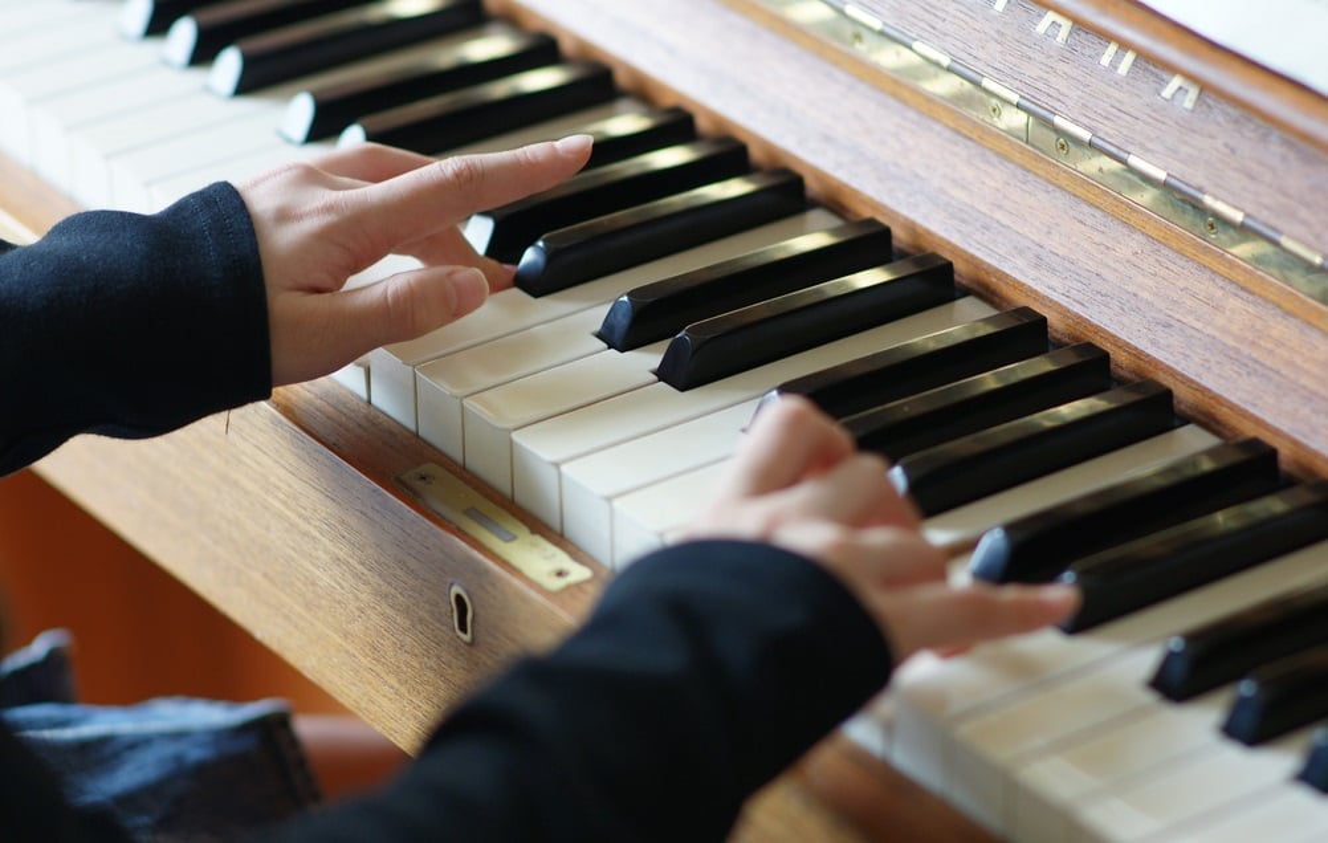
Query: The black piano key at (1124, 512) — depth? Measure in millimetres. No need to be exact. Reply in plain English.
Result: I'd say 792 millimetres.
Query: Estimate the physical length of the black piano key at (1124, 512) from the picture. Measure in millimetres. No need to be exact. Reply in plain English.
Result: Estimated 84 millimetres.
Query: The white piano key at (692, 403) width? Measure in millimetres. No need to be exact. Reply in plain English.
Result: 21 millimetres wide.
